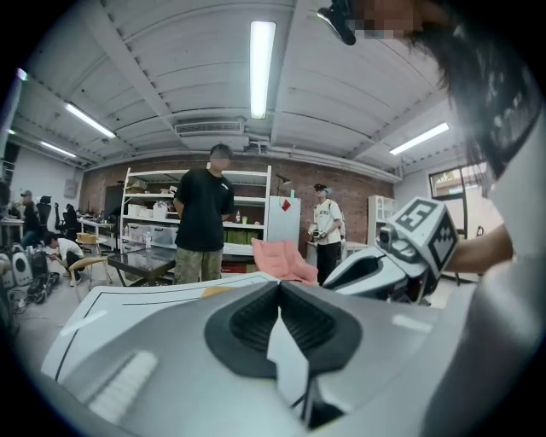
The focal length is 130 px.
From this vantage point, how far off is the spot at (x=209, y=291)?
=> The camera is separated from the spot at (x=209, y=291) by 1.3 ft.
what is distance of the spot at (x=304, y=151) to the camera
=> The camera sees the spot at (x=304, y=151) at a depth of 8.1 ft.
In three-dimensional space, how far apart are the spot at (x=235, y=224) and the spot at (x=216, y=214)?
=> A string stretched from the spot at (x=235, y=224) to the spot at (x=216, y=214) would measure 3.1 ft.
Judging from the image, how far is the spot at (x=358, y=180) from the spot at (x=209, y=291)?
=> The spot at (x=358, y=180) and the spot at (x=209, y=291) are 12.9 ft apart.
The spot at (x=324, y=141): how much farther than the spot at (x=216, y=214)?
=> In this image, the spot at (x=324, y=141) is behind the spot at (x=216, y=214) by roughly 4.8 ft.
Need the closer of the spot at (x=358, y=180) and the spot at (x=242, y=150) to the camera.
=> The spot at (x=358, y=180) and the spot at (x=242, y=150) differ in depth, and the closer of them is the spot at (x=242, y=150).
